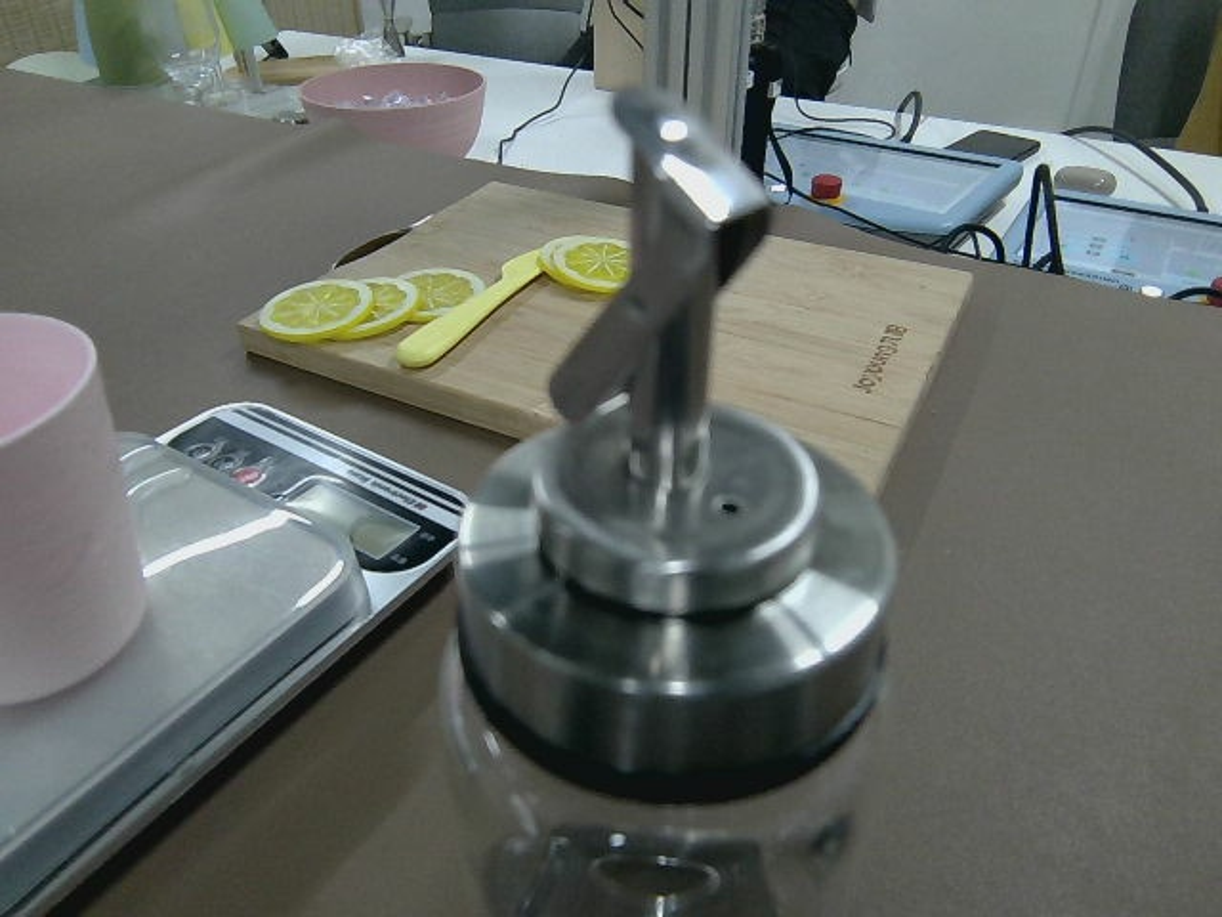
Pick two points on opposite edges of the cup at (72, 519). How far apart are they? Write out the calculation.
Physical size ≈ 9.5 cm
Edges: (72, 327), (72, 684)
Size in the image = 684 − 327 = 357 px
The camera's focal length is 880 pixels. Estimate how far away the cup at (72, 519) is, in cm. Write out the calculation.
Depth = focal length × physical size ÷ size in the image = 880 × 9.5 ÷ 357 = 23.4 cm
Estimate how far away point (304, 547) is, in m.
0.289
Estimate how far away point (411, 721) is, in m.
0.278
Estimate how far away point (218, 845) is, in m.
0.245
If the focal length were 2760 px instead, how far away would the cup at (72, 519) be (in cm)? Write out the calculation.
Depth = focal length × physical size ÷ size in the image = 2760 × 9.5 ÷ 357 = 73.4 cm
